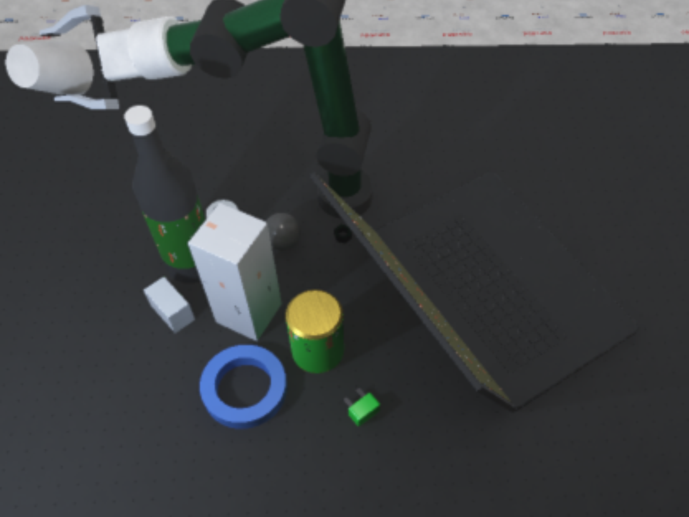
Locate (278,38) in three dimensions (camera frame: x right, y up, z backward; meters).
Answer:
(-0.081, 0.269, -0.884)

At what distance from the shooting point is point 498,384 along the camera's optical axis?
0.939m

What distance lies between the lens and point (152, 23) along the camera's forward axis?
0.937 m

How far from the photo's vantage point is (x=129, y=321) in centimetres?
101.7

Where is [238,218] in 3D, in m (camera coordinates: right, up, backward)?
(-0.130, 0.048, -0.871)

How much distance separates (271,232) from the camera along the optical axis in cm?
104.5

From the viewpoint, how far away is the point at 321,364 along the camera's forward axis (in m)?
0.938

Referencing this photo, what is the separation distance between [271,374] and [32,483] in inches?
12.99

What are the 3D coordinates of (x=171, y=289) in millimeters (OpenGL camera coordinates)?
(-245, -46, -992)

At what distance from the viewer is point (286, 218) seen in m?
1.050

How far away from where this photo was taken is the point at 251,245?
851 mm

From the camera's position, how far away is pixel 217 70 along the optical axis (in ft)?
3.047

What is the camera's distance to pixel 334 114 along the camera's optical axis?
3.147ft

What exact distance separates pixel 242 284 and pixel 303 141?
0.419 meters

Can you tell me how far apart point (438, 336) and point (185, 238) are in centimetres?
39.5
